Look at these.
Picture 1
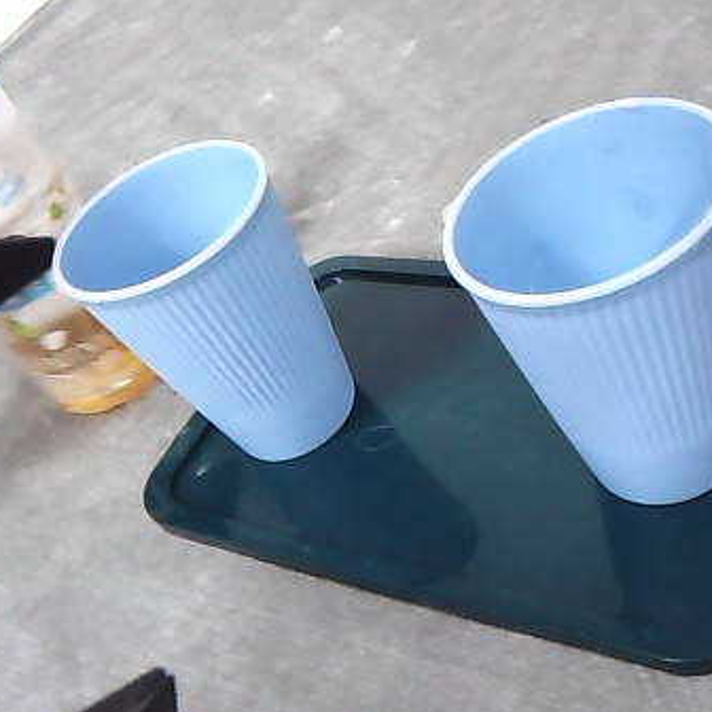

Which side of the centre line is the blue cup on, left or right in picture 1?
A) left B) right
B

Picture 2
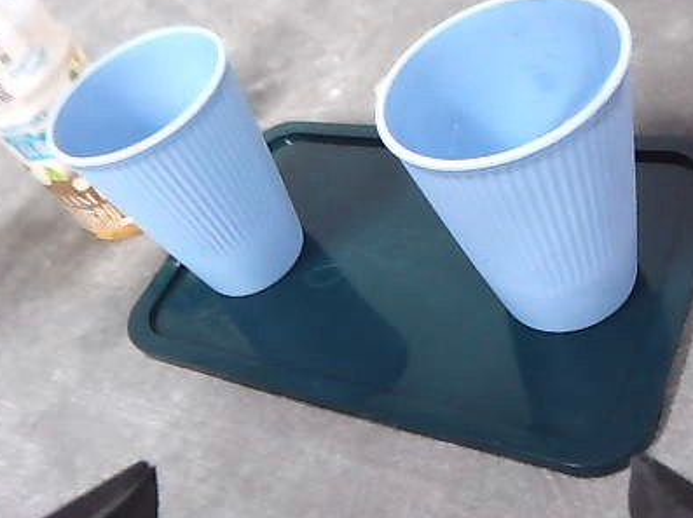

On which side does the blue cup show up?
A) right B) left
B

